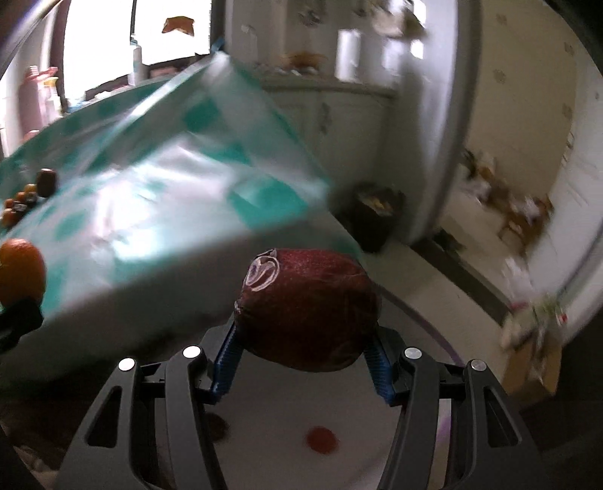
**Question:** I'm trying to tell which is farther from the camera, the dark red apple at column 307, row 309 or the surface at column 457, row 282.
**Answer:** The surface at column 457, row 282.

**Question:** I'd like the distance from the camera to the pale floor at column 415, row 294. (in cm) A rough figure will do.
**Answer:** 96cm.

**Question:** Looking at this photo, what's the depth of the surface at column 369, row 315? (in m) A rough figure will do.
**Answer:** 0.09m.

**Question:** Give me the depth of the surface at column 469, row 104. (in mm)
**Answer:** 714mm.

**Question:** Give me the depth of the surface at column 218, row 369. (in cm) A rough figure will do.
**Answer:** 7cm.

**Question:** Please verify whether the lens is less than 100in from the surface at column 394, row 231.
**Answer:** Yep.

